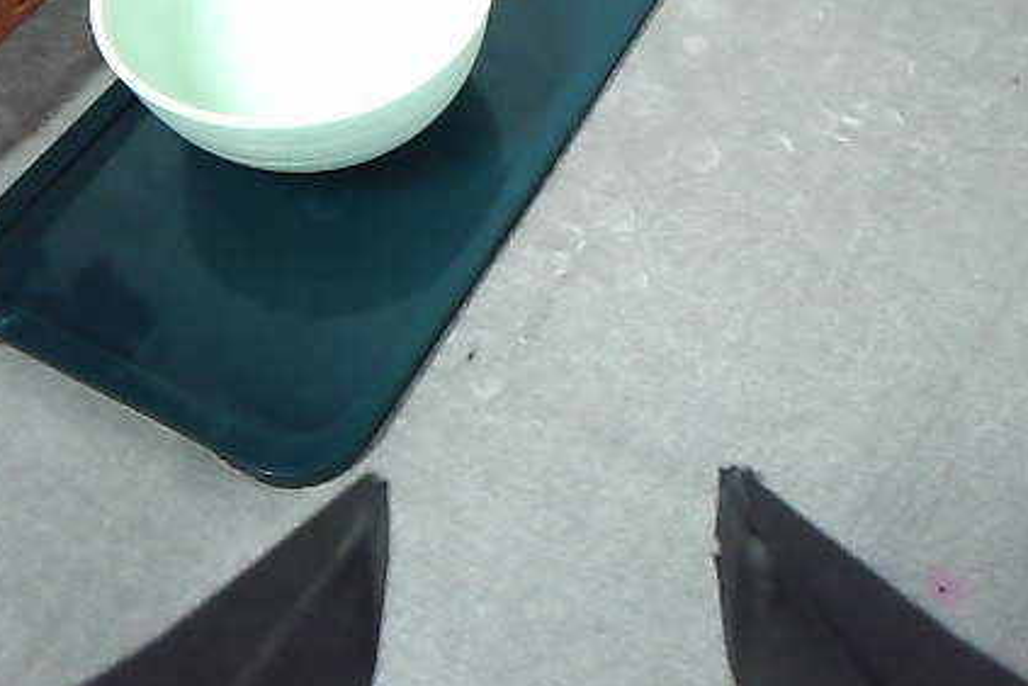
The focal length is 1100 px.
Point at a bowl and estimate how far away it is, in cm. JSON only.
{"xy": [292, 3], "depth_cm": 42.0}
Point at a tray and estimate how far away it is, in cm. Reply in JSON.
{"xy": [261, 310], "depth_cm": 36.7}
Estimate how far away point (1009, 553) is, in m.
0.33
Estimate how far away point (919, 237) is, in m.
0.39
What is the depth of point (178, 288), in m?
0.37
